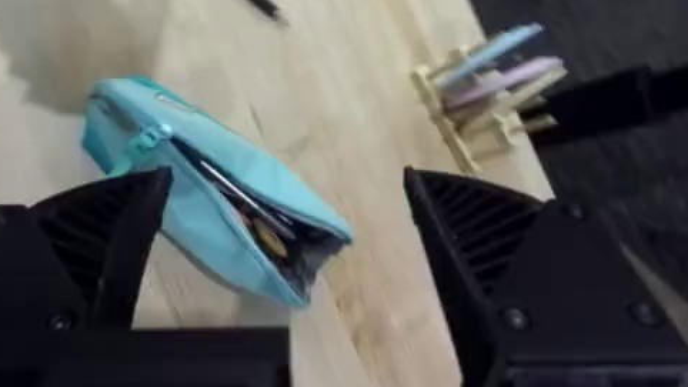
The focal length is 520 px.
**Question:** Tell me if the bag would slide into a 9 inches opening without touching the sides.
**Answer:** Yes

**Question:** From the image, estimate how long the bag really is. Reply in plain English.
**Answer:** It's about 8.8 inches long.

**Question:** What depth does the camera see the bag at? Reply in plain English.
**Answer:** Somewhere near 14.3 inches.

